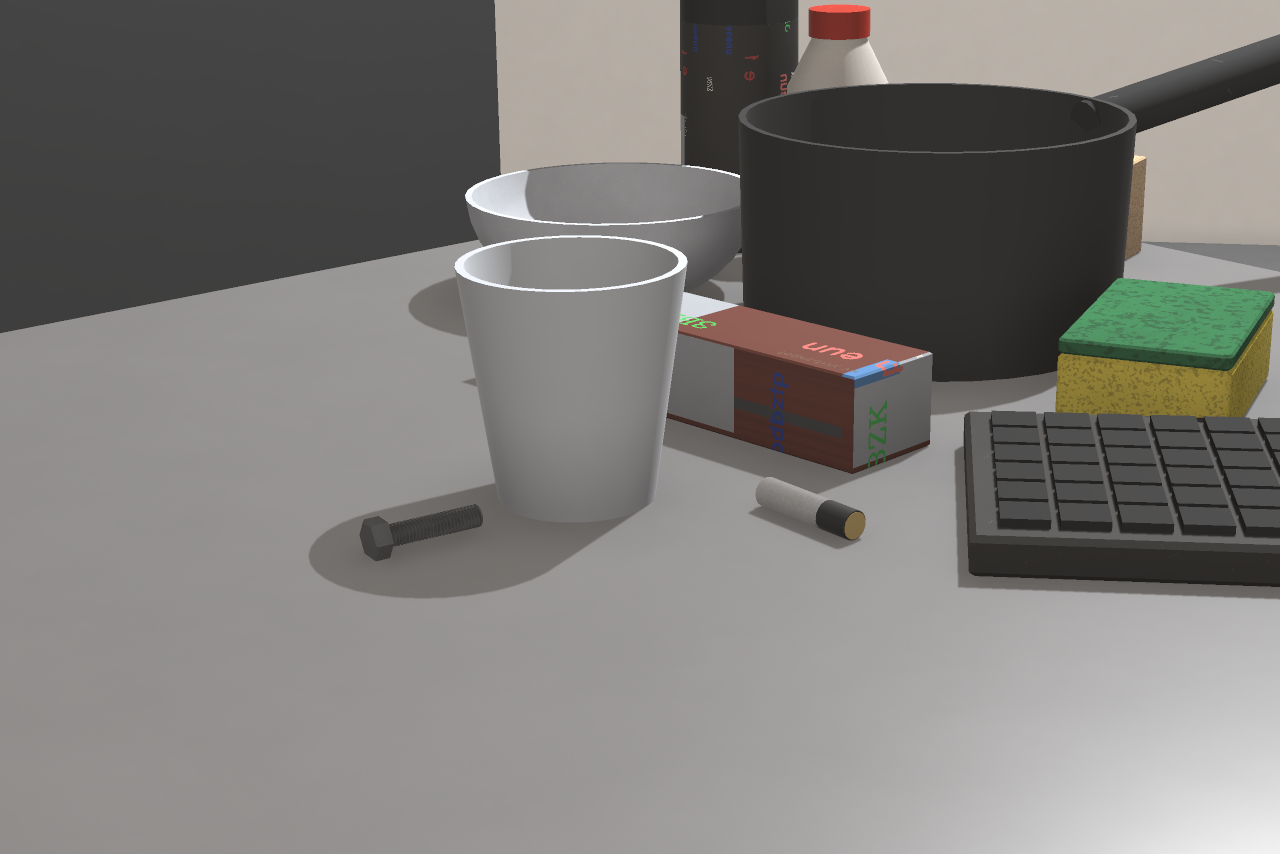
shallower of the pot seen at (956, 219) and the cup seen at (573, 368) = The cup
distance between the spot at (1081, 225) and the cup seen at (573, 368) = 0.270 m
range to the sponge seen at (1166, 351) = 0.784 m
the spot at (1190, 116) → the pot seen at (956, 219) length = 3.754 m
